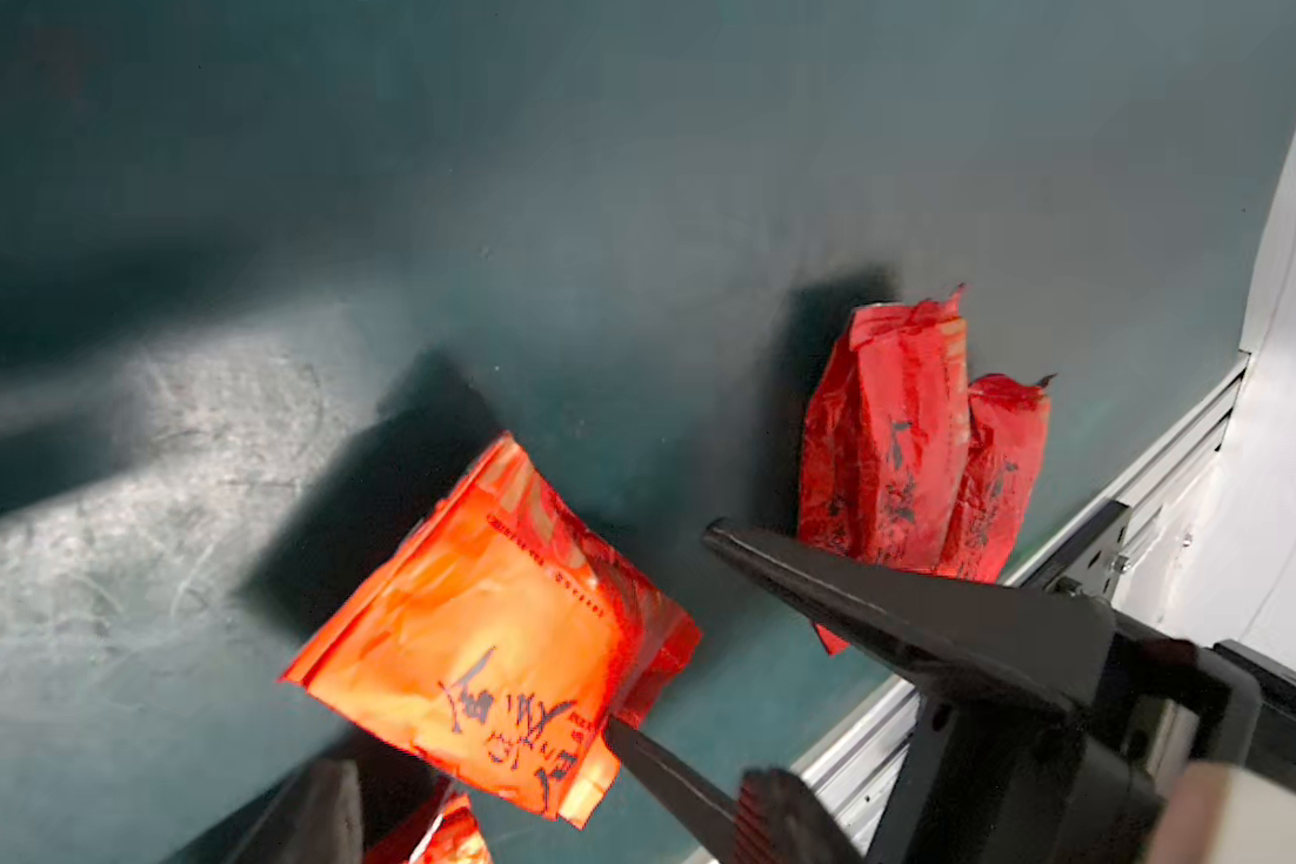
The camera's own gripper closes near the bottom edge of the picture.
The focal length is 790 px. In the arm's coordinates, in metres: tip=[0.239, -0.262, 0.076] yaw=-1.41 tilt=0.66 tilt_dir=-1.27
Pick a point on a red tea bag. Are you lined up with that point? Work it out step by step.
Red tea bag: pixel (505, 638)
Spot straight below the gripper: (378, 608)
Offset right in the image: about 0.023 m
Offset up in the image: about -0.016 m
Image right, in the arm's axes = (cos(yaw), sin(yaw)) = (cos(-1.41), sin(-1.41)) = (0.160, -0.987)
Image up, in the arm's axes = (-sin(yaw), cos(yaw)) = (0.987, 0.160)
Move = offset right * image right + offset up * image up = 0.023 * (0.160, -0.987) + (-0.016) * (0.987, 0.160) = (-0.012, -0.025) m
New position = tip + move = (0.239, -0.262) + (-0.012, -0.025) = (0.227, -0.287) m
Length of the move = sqrt((-0.012)^2 + (-0.025)^2) = 0.028 m
Lined up (within 0.02 m)? 0.028 >= 0.02, so no
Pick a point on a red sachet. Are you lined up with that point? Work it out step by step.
Red sachet: pixel (888, 413)
Spot straight below the gripper: (378, 608)
Offset right in the image: about 0.149 m
Offset up in the image: about -0.009 m, after correcting for the viewing angle (in raw pixels, the point is above the landing spot)
Image right, in the arm's axes = (cos(yaw), sin(yaw)) = (cos(-1.41), sin(-1.41)) = (0.160, -0.987)
Image up, in the arm's axes = (-sin(yaw), cos(yaw)) = (0.987, 0.160)
Move = offset right * image right + offset up * image up = 0.149 * (0.160, -0.987) + (-0.009) * (0.987, 0.160) = (0.015, -0.149) m
New position = tip + move = (0.239, -0.262) + (0.015, -0.149) = (0.254, -0.411) m
Length of the move = sqrt(0.015^2 + (-0.149)^2) = 0.150 m
Lined up (within 0.02 m)? 0.150 >= 0.02, so no
